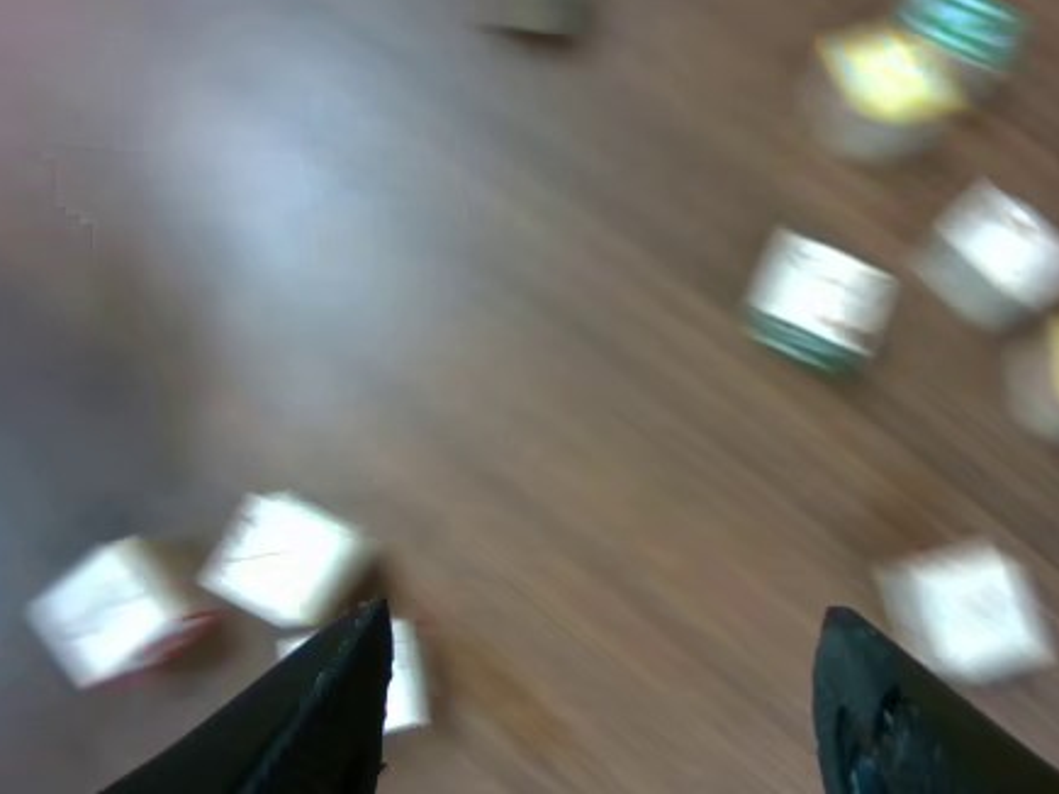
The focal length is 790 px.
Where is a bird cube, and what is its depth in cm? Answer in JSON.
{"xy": [288, 561], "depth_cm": 22.5}
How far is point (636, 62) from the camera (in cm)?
30.8
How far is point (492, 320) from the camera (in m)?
0.279
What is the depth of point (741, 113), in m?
0.304
